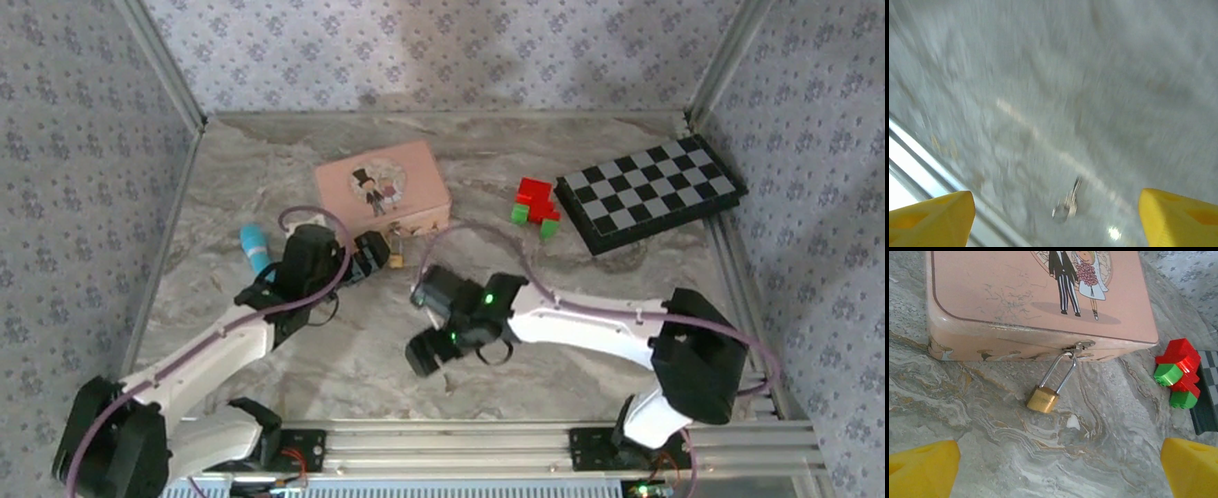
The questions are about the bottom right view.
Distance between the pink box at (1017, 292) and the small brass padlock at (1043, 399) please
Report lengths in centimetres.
11.0 cm.

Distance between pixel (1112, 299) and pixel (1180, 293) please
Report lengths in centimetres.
53.2 cm.

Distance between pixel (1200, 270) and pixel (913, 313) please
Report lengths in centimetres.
65.7 cm.

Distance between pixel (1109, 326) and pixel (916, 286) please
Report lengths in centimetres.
18.5 cm.

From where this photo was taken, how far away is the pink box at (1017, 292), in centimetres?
14.4 cm.

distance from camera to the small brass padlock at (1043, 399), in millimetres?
212 mm.

